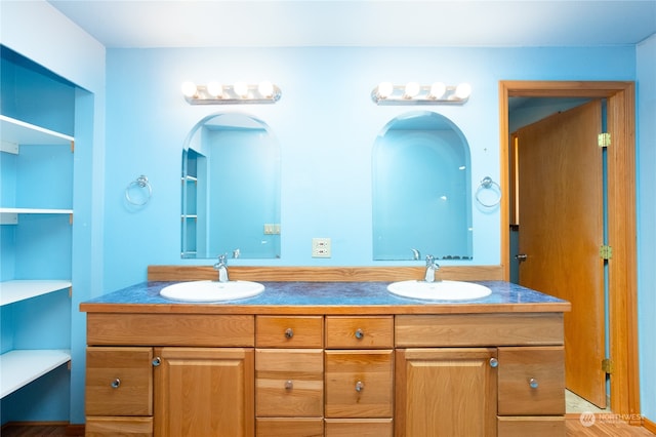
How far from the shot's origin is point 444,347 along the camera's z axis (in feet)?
3.89

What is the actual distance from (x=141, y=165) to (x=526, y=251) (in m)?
2.69

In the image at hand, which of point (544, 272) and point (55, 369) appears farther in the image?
point (544, 272)

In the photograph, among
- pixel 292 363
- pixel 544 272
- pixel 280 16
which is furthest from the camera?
pixel 544 272

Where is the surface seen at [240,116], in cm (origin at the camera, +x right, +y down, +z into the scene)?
(-50, -58, 170)

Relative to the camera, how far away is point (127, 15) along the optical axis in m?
1.44

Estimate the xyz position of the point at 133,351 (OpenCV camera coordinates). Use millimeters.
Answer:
(-767, 524, 1183)

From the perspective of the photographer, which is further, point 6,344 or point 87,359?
point 6,344

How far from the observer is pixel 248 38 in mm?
1610

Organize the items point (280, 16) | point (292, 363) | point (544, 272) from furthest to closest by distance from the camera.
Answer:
1. point (544, 272)
2. point (280, 16)
3. point (292, 363)

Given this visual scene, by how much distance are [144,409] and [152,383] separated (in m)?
0.11

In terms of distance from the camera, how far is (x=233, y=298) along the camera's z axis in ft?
4.08

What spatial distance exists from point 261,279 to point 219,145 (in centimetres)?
80

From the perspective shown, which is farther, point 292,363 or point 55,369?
point 55,369

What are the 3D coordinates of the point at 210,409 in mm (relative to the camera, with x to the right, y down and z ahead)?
(-462, 752, 1179)

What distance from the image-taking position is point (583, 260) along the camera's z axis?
1.84 meters

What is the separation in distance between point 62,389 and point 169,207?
1153mm

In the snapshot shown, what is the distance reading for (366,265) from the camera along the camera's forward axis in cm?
165

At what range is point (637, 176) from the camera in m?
1.68

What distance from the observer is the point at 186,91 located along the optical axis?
1.62m

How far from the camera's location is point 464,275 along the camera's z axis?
5.33 feet

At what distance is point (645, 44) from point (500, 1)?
1025 millimetres

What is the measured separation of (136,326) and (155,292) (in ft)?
0.68
